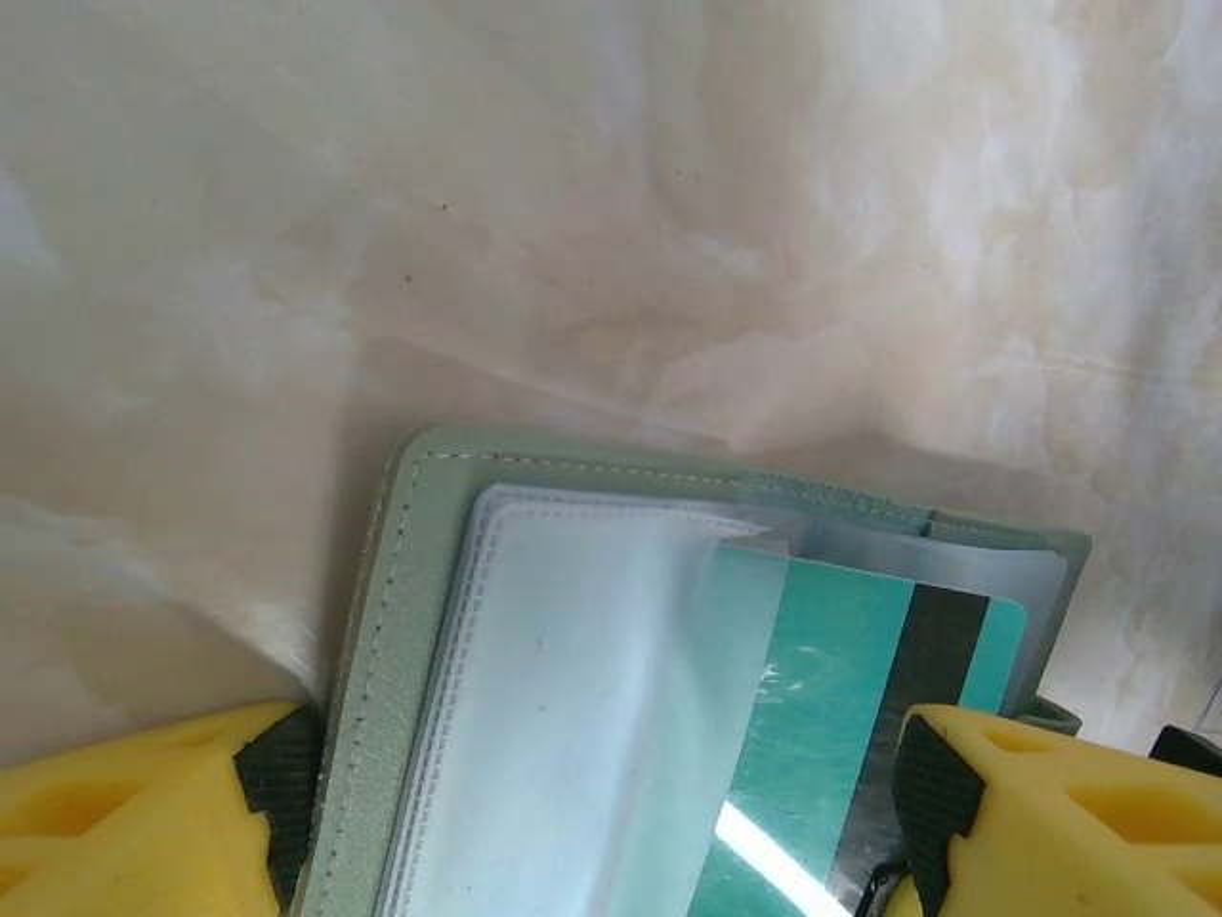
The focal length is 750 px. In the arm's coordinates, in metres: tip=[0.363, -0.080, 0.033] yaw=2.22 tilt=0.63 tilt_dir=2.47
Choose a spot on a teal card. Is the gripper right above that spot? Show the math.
Teal card: at (841, 669)
Spot straight below the gripper: (542, 681)
Offset right in the image ~ 0.049 m
Offset up in the image ~ -0.010 m
Image right, in the arm's axes = (cos(yaw), sin(yaw)) = (cos(2.22), sin(2.22)) = (-0.605, 0.797)
Image up, in the arm's axes = (-sin(yaw), cos(yaw)) = (-0.797, -0.605)
Move = offset right * image right + offset up * image up = 0.049 * (-0.605, 0.797) + (-0.010) * (-0.797, -0.605) = (-0.022, 0.045) m
New position = tip + move = (0.363, -0.080) + (-0.022, 0.045) = (0.341, -0.035) m
Length of the move = sqrt((-0.022)**2 + 0.045**2) = 0.050 m
Lined up (within 0.02 m)? 0.050 >= 0.02, so no
